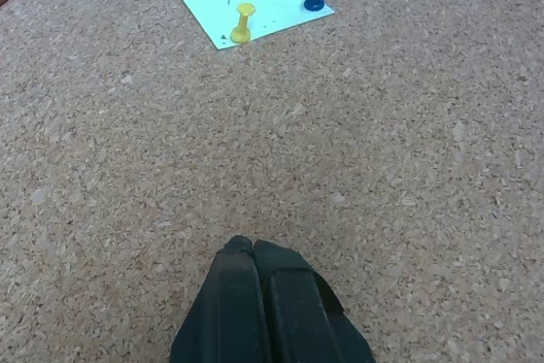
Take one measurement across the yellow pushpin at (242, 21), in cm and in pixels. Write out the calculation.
Actual size ≈ 1.4 cm
Endpoints: (239, 43), (245, 3)
Size in pixels = sqrt((245 - 239)^2 + (43 - 3)^2) = 40 px
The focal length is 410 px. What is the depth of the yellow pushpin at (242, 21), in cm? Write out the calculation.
Distance = focal length * actual size / size in pixels = 410 * 1.4 / 40 = 14.3 cm
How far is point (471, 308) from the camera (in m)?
0.097
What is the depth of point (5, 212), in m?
0.119
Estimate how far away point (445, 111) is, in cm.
12.9
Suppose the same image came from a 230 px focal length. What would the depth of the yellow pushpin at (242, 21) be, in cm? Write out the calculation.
Distance = focal length * actual size / size in pixels = 230 * 1.4 / 40 = 8.1 cm
